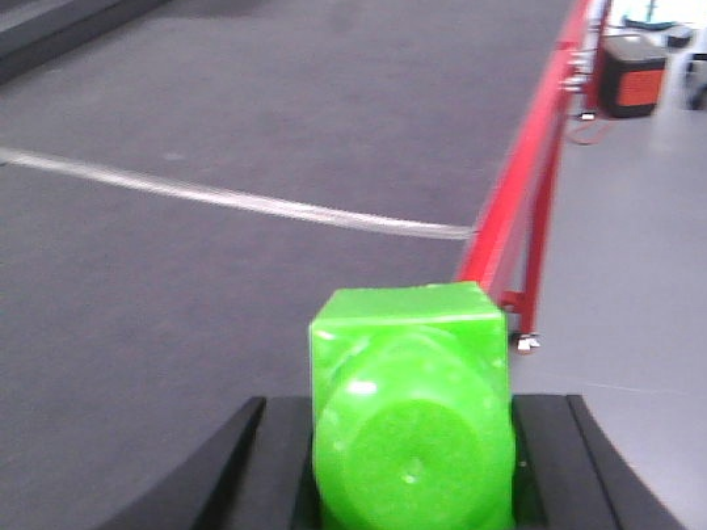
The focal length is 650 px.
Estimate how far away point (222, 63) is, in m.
1.19
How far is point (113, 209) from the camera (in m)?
0.81
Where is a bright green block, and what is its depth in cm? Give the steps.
Position in the image: (415, 441)
Edge pixels: (314, 448), (513, 436)
Apparent span = √((513 - 314)² + (448 - 436)²) = 199 px
Actual span ≈ 3.0 cm
Distance from the camera = focal length × actual span / apparent span = 650 × 3.0 / 199 = 9.8 cm
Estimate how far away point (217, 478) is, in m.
0.09
